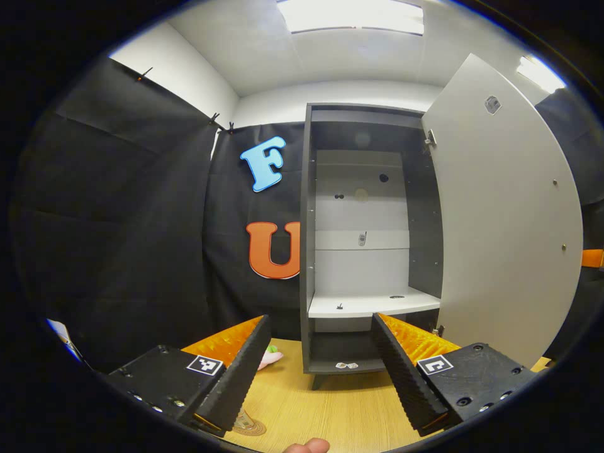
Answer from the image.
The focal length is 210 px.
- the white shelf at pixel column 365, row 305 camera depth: 17 in
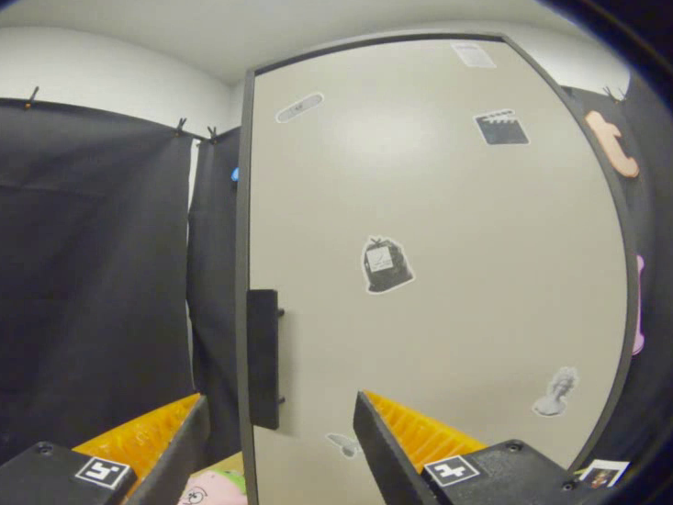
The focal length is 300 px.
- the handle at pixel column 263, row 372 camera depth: 10 in
